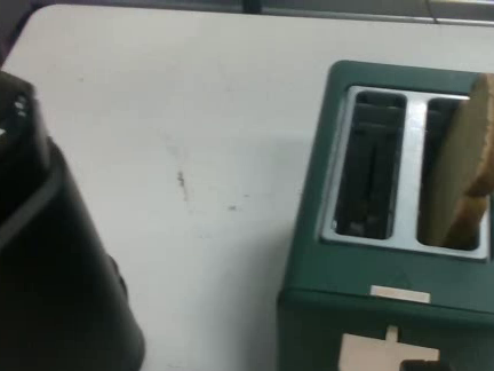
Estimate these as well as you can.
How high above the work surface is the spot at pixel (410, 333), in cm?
Roughly 14.4 cm
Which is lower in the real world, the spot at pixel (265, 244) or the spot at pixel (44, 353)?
The spot at pixel (265, 244)
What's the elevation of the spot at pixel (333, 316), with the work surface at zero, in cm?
Roughly 15.0 cm
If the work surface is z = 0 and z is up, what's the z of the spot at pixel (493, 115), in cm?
Roughly 20.8 cm
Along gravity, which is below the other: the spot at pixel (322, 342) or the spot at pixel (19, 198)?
The spot at pixel (322, 342)
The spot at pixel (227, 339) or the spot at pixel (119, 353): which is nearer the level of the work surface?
The spot at pixel (227, 339)
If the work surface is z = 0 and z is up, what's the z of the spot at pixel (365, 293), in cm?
Roughly 15.9 cm
